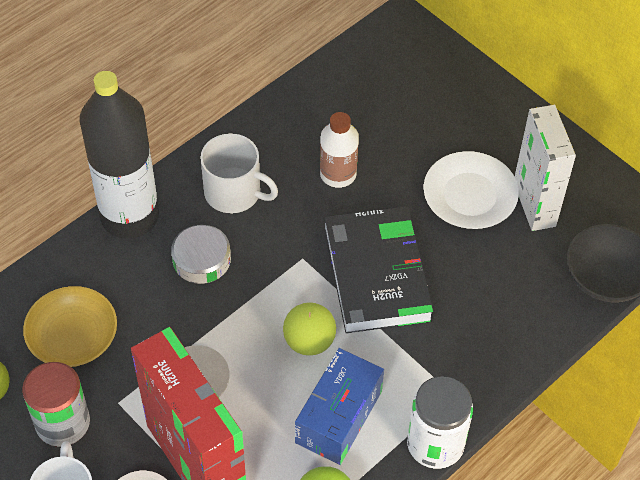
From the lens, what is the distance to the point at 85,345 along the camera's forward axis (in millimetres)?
1938

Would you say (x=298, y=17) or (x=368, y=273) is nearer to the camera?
(x=368, y=273)

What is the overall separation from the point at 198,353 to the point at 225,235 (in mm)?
186

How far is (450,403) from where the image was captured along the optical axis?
5.758 ft

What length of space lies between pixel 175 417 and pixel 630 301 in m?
0.721

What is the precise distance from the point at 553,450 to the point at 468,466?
179mm

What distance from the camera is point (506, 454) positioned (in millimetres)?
2800

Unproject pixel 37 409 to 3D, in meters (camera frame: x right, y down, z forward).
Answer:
(-0.362, 0.217, 1.768)

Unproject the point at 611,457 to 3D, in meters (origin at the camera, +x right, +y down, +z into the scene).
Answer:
(0.579, 0.432, 2.742)

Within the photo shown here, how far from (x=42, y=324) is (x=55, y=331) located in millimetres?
21

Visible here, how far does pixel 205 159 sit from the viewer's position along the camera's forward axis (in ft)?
6.725

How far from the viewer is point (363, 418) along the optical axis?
6.102 feet

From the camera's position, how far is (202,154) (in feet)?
6.641

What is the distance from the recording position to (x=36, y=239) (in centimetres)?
307.2

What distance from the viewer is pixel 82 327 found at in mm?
1954

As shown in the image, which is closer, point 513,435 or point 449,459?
point 449,459

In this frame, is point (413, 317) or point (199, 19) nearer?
point (413, 317)
